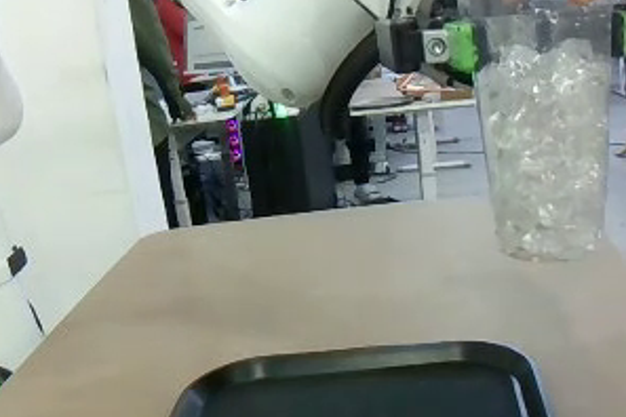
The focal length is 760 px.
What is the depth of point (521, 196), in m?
0.373
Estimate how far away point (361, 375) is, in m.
0.586
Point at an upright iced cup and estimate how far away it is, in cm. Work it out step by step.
Pixel: (542, 152)
Opposite edges: (481, 116), (609, 97)
Size in pixels = √((609 - 481)² + (116 - 97)²) = 129 px
Physical size ≈ 6.4 cm
Depth = focal length · physical size / size in pixels = 760 · 6.4 / 129 = 37.7 cm
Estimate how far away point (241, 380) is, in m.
0.593
